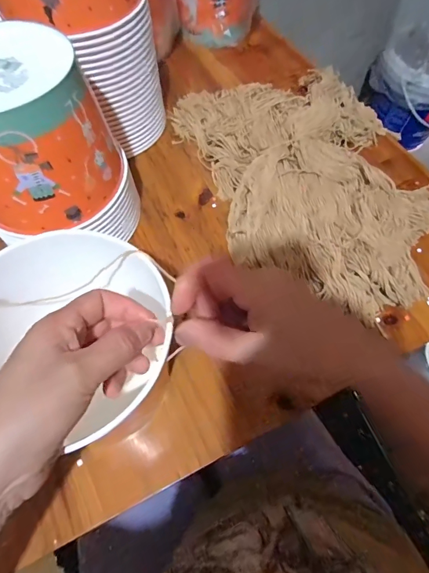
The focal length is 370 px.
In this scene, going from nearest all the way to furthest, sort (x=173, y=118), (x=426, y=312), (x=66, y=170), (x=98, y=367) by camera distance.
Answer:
(x=98, y=367) → (x=66, y=170) → (x=426, y=312) → (x=173, y=118)

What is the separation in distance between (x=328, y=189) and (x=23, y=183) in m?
0.323

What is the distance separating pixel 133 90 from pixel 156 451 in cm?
40.7

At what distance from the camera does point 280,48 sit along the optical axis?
0.636m

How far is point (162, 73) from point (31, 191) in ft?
1.306

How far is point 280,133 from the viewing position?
473mm

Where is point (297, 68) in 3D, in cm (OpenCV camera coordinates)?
(14.6, -38.5, 61.7)

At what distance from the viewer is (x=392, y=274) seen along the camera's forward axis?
393mm

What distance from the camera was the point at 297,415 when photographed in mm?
376

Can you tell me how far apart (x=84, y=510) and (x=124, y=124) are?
419mm

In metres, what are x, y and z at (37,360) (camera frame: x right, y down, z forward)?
(-0.096, 0.039, 0.211)

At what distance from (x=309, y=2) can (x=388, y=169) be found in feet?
3.688

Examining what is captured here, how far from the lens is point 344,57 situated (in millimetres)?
1298

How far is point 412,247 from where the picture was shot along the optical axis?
1.439ft

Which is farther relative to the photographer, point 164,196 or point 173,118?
point 173,118

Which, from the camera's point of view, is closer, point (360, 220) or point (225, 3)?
point (360, 220)

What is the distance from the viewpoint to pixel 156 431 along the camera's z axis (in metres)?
0.370

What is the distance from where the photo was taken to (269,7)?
1322 mm

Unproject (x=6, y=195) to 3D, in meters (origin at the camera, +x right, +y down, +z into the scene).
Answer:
(-0.186, -0.083, 0.330)

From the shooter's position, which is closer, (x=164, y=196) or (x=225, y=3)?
(x=164, y=196)

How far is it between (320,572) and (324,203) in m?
0.336

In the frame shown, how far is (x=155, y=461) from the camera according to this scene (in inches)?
14.23

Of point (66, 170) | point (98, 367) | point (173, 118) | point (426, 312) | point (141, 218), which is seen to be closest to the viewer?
point (98, 367)
